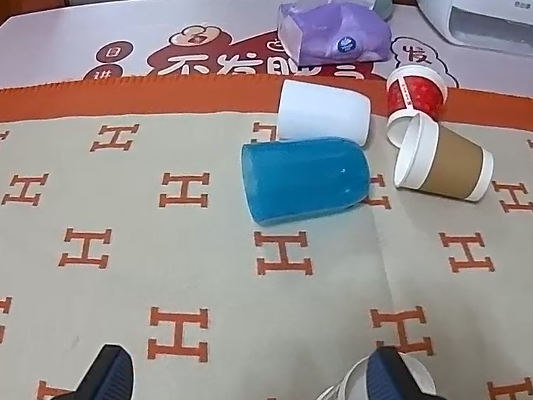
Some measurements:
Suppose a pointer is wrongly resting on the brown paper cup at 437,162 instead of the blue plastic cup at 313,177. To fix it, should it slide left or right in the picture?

Left.

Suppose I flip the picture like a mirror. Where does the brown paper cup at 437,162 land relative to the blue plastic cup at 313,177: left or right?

Left.

